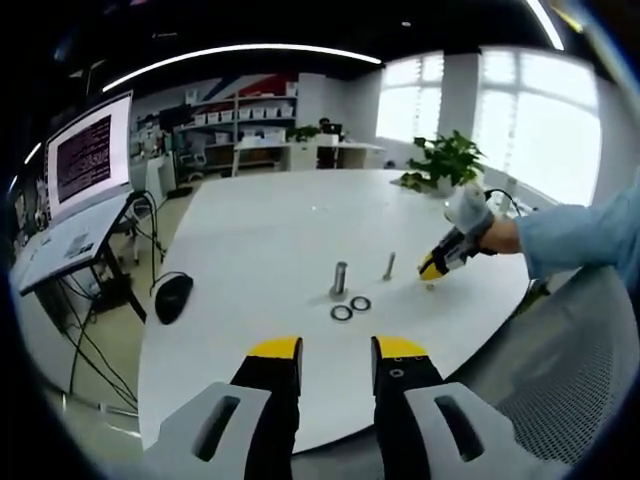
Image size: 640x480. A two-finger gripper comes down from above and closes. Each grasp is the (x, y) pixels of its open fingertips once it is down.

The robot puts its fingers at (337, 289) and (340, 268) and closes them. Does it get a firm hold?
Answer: Yes

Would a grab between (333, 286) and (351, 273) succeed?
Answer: Yes

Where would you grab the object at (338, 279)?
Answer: [[328, 281], [352, 275]]

